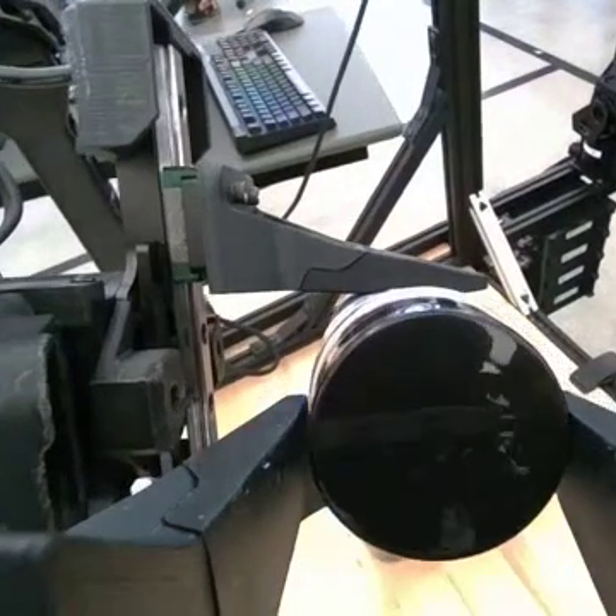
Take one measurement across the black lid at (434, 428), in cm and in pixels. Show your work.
Real size ≈ 4.3 cm
Edge pixels: (312, 428), (568, 428)
Apparent size = 568 − 312 = 256 px
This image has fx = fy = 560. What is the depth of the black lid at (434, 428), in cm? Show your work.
Depth = focal length × real size ÷ apparent size = 560 × 4.3 ÷ 256 = 9.4 cm
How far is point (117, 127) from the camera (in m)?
0.125
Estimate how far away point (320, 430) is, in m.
0.090
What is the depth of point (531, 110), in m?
2.565
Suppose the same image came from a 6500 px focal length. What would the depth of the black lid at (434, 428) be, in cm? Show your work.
Depth = focal length × real size ÷ apparent size = 6500 × 4.3 ÷ 256 = 109.2 cm
